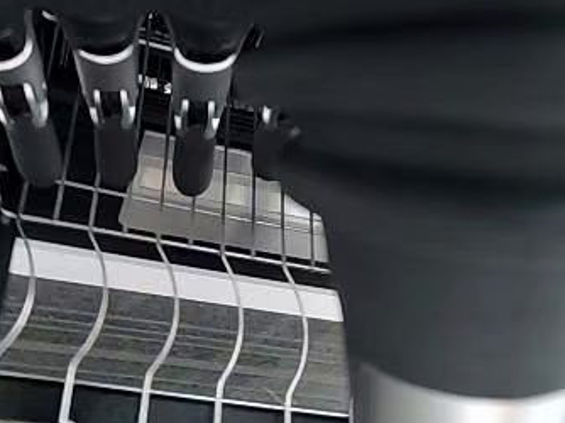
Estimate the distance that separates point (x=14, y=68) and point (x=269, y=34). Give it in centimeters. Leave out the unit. 8.7
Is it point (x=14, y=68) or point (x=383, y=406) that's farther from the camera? point (x=14, y=68)
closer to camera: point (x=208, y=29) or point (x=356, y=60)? point (x=356, y=60)
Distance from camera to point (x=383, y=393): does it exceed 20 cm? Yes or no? No
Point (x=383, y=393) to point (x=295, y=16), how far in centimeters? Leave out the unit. 4.4
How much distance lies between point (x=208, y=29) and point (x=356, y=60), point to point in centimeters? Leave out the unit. 7.1
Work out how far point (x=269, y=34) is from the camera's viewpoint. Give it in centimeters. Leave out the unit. 6.7
